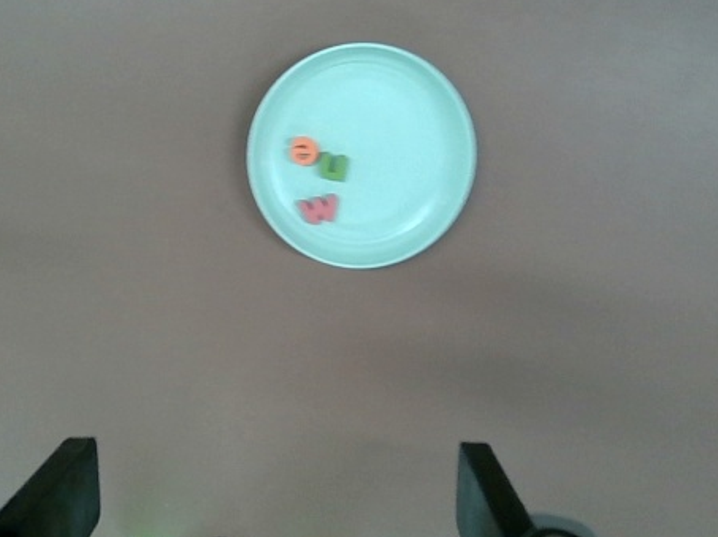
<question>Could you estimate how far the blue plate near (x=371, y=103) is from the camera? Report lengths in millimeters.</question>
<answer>548 millimeters</answer>
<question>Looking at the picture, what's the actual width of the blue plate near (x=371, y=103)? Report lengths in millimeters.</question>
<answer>199 millimeters</answer>
